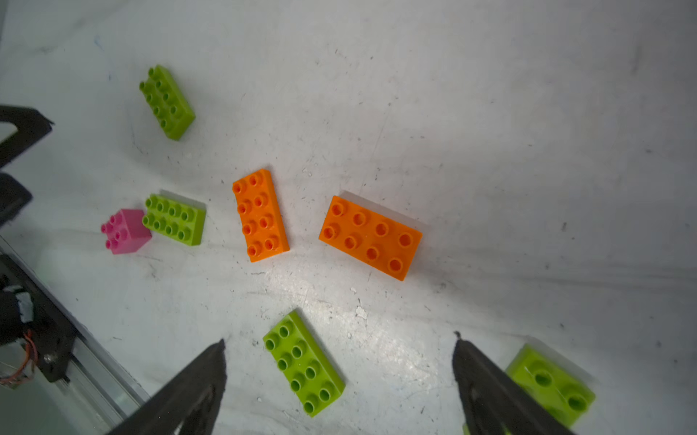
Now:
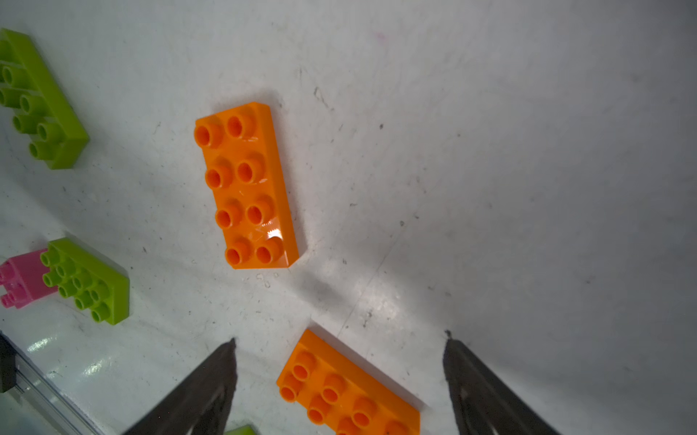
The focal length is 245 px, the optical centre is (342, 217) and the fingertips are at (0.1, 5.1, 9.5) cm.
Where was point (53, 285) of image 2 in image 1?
[149, 225]
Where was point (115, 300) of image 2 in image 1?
[196, 224]
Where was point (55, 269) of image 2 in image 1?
[152, 212]
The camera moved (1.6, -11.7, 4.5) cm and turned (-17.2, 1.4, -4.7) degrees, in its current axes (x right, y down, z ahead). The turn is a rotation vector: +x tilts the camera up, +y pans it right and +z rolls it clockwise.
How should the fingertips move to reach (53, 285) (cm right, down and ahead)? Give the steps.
Same point in image 1: (149, 225)
Lens distortion: small
Corrected for the turn = (149, 225) rotated by (17.2, -1.4, 4.7) degrees = (133, 132)
Parallax in y = 132 - 285 = -153 px
Pixels from centre = 132 - 217 = -85 px
Depth = (focal length * move down - pixels from centre * move ahead) / parallax = (245 * (-11.7) - (-85) * 4.5) / (-153) = (-2866.5 - (-382.5)) / (-153) = -2484 / (-153) = 16.2 cm
Right of the camera: about -19.2 cm
Down from the camera: about 4.2 cm
Offset = (right, down, depth) - fingertips = (-19.2, 4.2, 16.2) - (0.1, 5.1, 9.5) = (-19.3, -0.9, 6.7) cm
Would the fingertips close on that exact spot? no
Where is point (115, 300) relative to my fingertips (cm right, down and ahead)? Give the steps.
Same point in image 1: (196, 224)
Lens distortion: small
Corrected for the turn = (196, 224) rotated by (17.2, -1.4, 4.7) degrees = (184, 135)
Parallax in y = 135 - 300 = -165 px
Pixels from centre = 135 - 217 = -82 px
Depth = (focal length * move down - pixels from centre * move ahead) / parallax = (245 * (-11.7) - (-82) * 4.5) / (-165) = (-2866.5 - (-369)) / (-165) = -2497.5 / (-165) = 15.1 cm
Right of the camera: about -14.0 cm
Down from the camera: about 4.8 cm
Offset = (right, down, depth) - fingertips = (-14.0, 4.8, 15.1) - (0.1, 5.1, 9.5) = (-14.1, -0.3, 5.6) cm
Would the fingertips close on that exact spot? no
